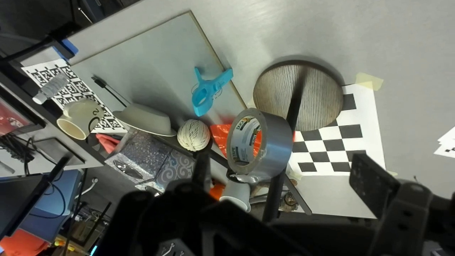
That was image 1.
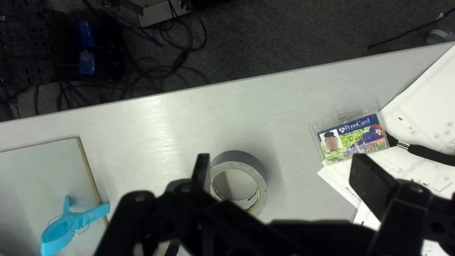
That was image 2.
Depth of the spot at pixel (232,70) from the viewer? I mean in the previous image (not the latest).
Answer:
about 0.516 m
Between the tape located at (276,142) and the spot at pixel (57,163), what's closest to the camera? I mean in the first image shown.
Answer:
the tape located at (276,142)
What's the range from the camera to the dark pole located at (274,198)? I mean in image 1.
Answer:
about 0.365 m
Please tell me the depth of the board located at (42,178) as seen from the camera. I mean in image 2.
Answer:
about 0.465 m
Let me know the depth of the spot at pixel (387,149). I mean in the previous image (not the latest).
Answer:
about 0.552 m
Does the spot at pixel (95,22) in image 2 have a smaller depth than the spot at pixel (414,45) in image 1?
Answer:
no
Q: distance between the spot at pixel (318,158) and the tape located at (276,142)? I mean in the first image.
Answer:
about 0.334 m
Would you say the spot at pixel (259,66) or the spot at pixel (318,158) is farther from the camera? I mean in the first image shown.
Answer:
the spot at pixel (318,158)
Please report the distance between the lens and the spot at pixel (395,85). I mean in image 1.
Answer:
about 0.436 m
